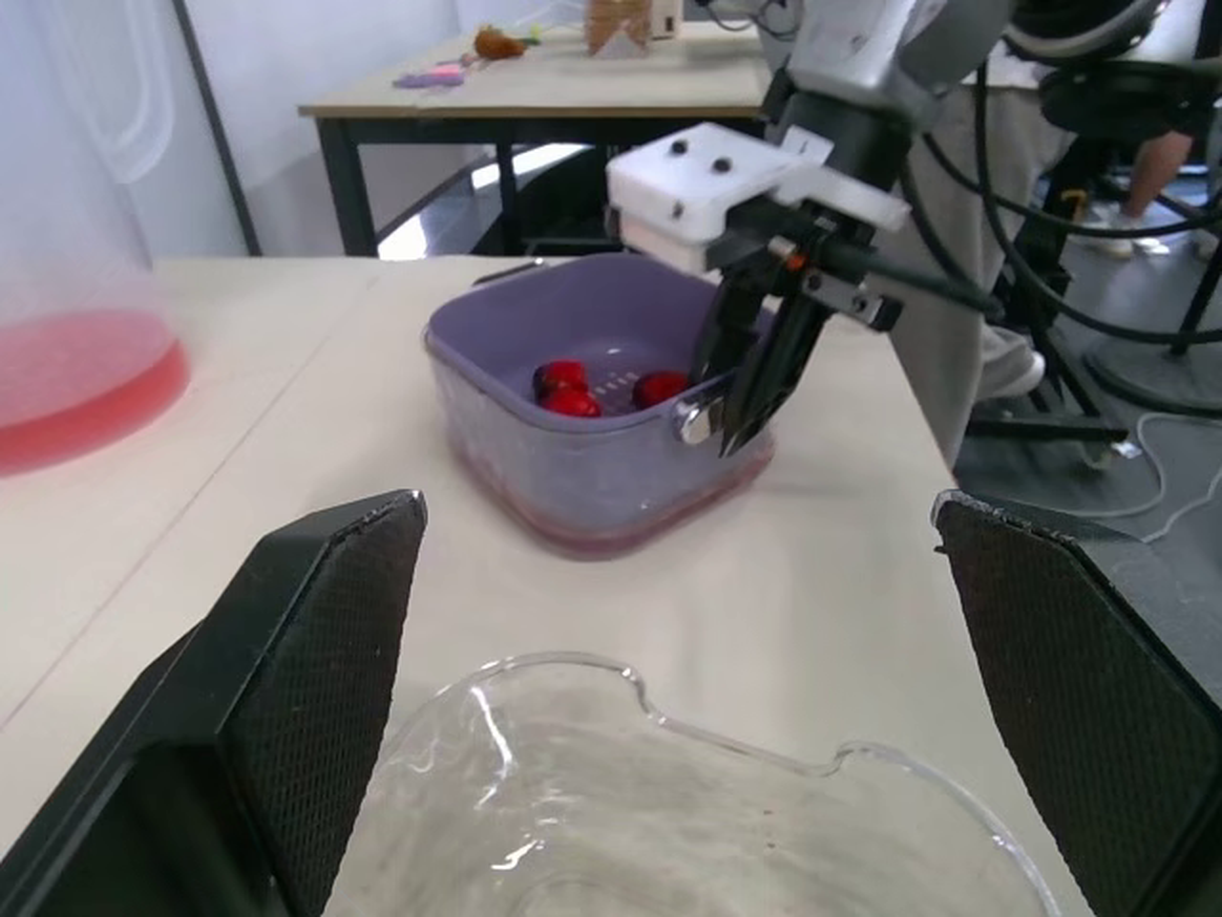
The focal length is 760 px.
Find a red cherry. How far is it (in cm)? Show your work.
Pixel: (583, 400)
Endpoints: (545, 398), (598, 405)
Apparent size = √((598 − 545)² + (405 − 398)²) = 53 px
Actual size ≈ 2.9 cm
Distance from the camera = focal length × actual size / apparent size = 760 × 2.9 / 53 = 41.6 cm
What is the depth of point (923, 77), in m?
0.251
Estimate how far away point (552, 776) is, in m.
0.249
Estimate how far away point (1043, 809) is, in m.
0.075
